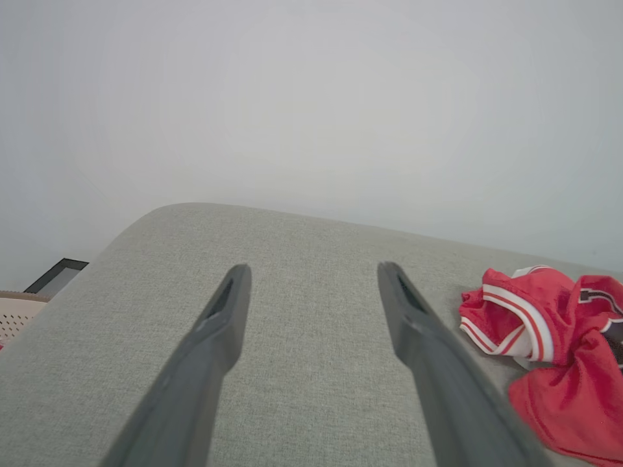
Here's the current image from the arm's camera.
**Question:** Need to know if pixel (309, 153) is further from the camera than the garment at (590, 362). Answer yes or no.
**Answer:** yes

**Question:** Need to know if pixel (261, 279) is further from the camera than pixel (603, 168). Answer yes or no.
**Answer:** no

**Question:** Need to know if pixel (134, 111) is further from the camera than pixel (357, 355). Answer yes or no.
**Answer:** yes

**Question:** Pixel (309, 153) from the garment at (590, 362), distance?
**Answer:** Close to 49.4 cm.

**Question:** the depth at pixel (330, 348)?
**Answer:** 29.2 cm, roughly.

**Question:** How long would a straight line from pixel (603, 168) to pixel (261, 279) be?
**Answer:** I'd say 68.4 cm.

